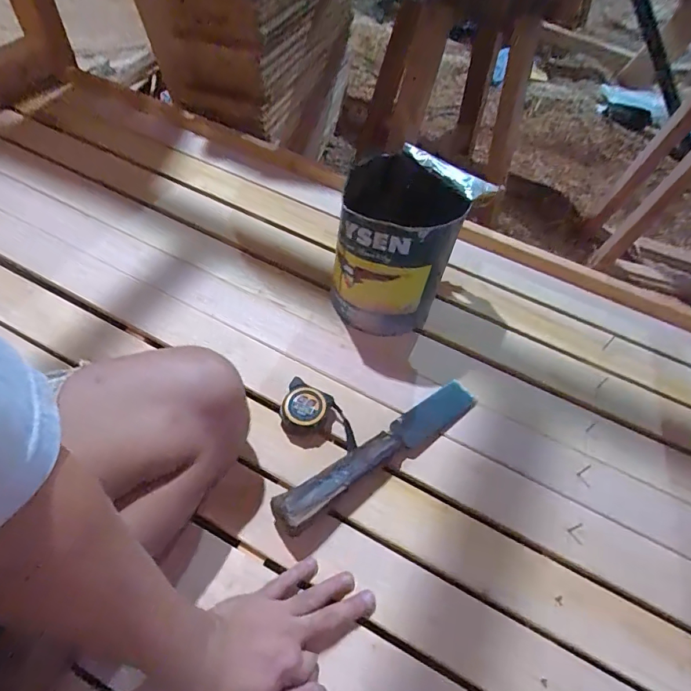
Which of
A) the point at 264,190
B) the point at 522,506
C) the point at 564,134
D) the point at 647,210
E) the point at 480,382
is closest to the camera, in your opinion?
the point at 522,506

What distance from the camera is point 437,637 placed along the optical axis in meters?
0.45

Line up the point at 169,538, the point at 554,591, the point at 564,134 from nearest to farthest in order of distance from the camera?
1. the point at 169,538
2. the point at 554,591
3. the point at 564,134

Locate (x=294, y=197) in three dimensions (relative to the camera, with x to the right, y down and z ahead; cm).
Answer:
(-9.6, -27.8, 83.9)

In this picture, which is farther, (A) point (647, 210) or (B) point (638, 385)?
(A) point (647, 210)

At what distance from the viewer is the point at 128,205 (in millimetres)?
786

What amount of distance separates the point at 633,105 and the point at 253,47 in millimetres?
1241

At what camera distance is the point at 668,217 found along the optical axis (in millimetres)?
1290

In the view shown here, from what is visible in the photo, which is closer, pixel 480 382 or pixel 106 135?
pixel 480 382

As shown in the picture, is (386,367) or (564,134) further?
(564,134)

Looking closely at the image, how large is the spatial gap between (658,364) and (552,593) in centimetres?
38.2

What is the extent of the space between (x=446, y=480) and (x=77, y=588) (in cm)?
39.3

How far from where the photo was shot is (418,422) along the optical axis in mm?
583

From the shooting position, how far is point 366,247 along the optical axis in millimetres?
546

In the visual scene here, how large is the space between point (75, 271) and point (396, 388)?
51.7 centimetres

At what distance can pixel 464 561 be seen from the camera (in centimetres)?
49.8

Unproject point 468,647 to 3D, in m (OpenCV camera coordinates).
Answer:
(0.123, 0.303, 0.447)

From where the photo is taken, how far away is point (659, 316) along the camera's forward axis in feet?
2.36

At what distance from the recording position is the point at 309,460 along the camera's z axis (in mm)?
548

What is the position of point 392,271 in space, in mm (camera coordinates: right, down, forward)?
(60, -94, 564)

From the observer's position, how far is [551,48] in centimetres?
178.8

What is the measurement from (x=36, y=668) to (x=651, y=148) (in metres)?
1.29

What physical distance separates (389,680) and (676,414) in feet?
1.66
